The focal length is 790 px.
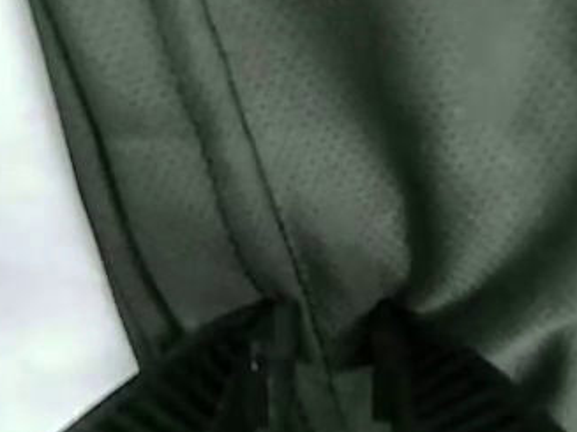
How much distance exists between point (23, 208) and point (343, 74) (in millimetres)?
52

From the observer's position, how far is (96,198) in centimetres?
12.0

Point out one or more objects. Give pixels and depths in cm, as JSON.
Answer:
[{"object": "dark shirt", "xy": [468, 44], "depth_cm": 11.2}]

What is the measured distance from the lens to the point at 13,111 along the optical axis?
0.118 meters

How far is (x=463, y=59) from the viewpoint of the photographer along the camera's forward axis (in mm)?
112

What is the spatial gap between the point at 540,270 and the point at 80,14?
0.077 metres

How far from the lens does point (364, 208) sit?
0.121 meters

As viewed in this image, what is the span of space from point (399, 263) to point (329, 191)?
0.017 m

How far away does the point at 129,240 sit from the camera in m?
0.124

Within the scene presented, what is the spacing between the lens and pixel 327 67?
4.54 inches

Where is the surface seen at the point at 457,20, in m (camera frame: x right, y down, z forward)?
(0.024, -0.028, 0.111)

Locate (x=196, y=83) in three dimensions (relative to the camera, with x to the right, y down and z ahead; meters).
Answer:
(-0.013, -0.019, 0.114)

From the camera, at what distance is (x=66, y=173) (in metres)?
0.120

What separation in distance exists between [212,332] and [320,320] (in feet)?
0.061

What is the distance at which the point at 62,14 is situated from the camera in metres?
0.111
